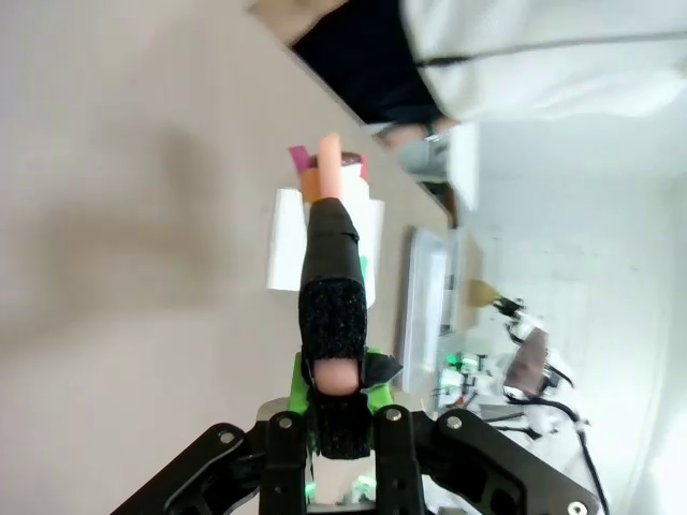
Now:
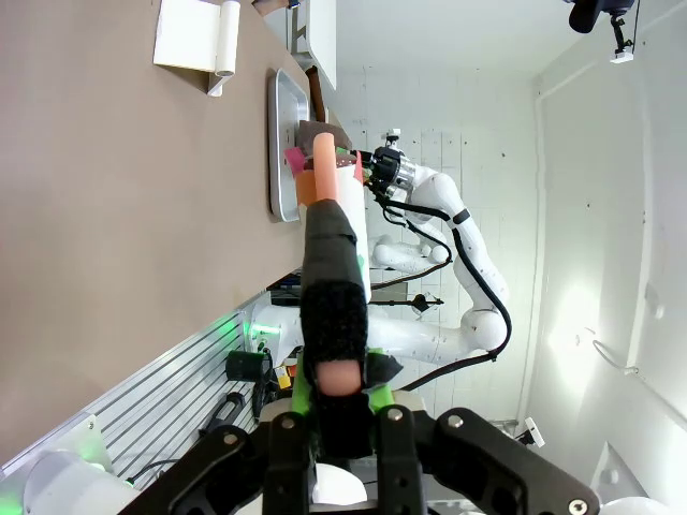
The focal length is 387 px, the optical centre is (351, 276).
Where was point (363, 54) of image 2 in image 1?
[496, 158]
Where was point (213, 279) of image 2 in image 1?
[325, 484]
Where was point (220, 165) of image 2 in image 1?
hidden
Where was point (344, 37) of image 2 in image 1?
[477, 141]
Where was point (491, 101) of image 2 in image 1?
[622, 210]
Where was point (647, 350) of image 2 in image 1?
out of view
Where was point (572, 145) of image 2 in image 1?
out of view
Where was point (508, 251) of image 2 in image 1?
[631, 372]
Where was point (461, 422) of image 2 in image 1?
on the gripper
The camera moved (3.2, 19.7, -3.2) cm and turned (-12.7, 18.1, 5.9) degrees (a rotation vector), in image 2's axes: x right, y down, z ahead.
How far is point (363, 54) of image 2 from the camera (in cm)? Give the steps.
Match in image 1: (496, 158)
Lens distortion: too large to triangulate
Depth ≈ 327.8 cm
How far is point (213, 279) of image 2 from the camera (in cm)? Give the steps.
Match in image 1: (325, 484)
Lens distortion: too large to triangulate
Depth ≈ 57.4 cm
